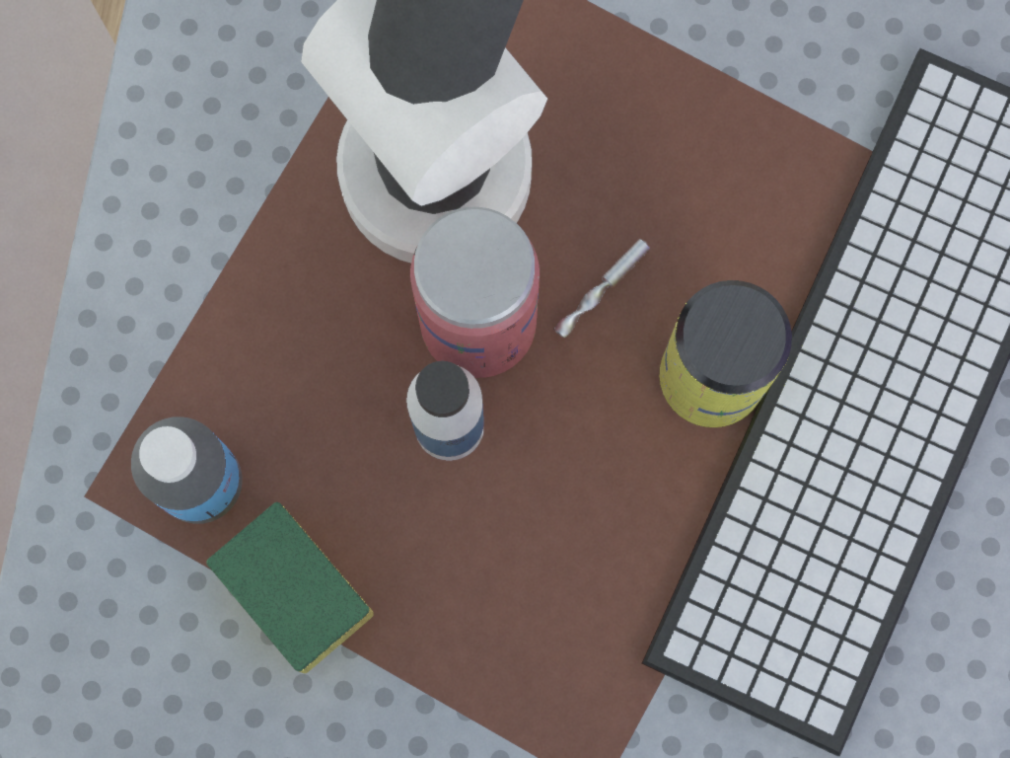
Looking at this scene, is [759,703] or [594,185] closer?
[759,703]

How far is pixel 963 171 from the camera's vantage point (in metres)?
1.173

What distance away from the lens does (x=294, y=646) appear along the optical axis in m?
1.095

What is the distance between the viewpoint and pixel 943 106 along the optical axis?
1.182 metres

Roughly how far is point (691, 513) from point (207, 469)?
11.85 inches

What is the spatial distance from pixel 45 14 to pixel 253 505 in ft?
2.537

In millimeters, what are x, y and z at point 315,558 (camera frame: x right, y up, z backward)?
(-113, -107, -1105)

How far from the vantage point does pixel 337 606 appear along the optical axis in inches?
43.29

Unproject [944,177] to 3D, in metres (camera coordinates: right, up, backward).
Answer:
(0.279, 0.128, -1.176)

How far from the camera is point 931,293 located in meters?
1.158

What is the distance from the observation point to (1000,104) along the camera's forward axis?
1182mm

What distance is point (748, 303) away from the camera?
3.443 ft

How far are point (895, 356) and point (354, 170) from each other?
0.357m

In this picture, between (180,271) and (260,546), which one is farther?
(180,271)

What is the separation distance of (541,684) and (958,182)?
41.0cm

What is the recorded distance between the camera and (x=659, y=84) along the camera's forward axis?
1.203 m
